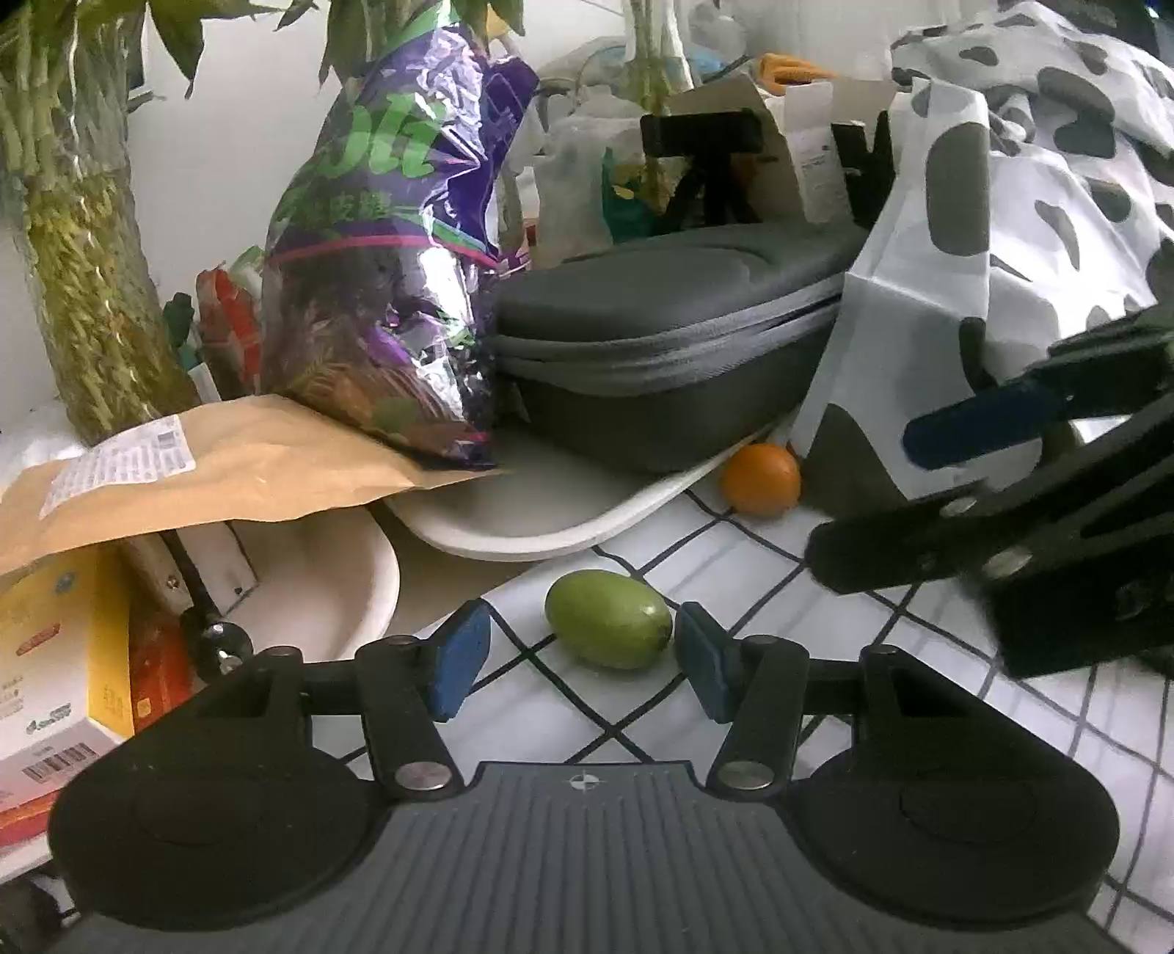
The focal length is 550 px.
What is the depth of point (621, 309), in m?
0.181
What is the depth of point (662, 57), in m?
0.360
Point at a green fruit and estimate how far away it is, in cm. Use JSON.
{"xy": [613, 621], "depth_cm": 14.8}
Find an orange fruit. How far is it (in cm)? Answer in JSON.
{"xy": [760, 478], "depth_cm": 19.5}
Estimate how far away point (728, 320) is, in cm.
17.9
